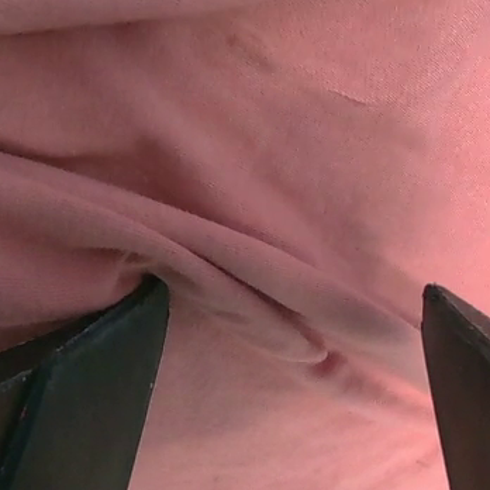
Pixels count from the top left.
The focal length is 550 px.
**how much distance between gripper fingers and the cloth located at (x=304, y=104)**
approximately 5.1 centimeters

